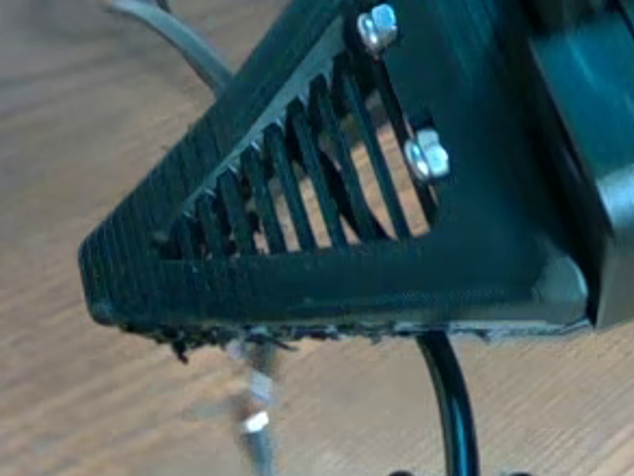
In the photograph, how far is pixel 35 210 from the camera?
414mm

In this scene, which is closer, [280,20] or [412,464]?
[280,20]

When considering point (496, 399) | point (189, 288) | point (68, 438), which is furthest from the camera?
point (496, 399)

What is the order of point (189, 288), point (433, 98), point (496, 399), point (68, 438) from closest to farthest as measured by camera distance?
point (433, 98), point (189, 288), point (68, 438), point (496, 399)

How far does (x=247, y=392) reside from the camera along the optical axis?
39.6 cm

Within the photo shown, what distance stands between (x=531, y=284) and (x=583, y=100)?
0.02 metres

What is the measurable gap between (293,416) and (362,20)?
324 millimetres

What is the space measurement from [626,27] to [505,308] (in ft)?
0.11

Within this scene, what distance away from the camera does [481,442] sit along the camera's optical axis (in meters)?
0.40

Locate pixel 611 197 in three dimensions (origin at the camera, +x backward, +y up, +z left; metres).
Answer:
(-0.066, 0.004, -0.029)

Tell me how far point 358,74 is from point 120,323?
0.05 metres

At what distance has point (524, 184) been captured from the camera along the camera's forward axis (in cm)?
8.0

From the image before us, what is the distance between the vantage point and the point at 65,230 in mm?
413

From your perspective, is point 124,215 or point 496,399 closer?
point 124,215

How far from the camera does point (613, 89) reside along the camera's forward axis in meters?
0.07

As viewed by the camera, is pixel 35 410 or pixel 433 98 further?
pixel 35 410

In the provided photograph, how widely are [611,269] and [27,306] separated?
14.66 inches

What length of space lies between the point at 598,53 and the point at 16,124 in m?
0.41

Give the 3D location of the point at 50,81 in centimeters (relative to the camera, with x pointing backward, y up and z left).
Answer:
(-44.0, 8.8, 14.6)

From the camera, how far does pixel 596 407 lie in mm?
418

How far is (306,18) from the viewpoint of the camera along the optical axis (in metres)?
0.10

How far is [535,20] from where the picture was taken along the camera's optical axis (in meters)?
0.08

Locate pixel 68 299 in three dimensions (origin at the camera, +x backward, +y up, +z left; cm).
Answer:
(-40.2, -3.3, 12.7)
